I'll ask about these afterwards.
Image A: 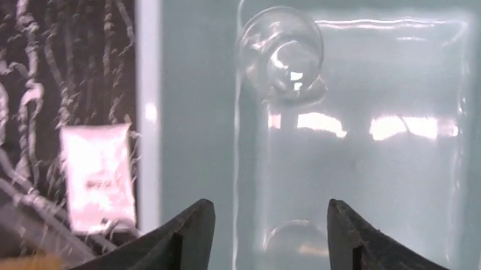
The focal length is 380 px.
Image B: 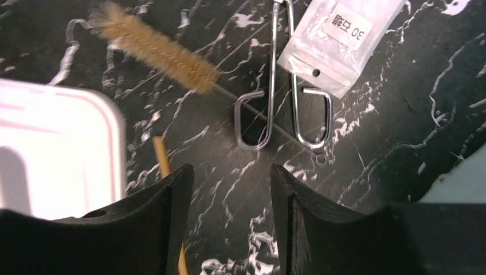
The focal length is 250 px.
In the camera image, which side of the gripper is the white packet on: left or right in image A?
Left
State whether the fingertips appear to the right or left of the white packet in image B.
Left
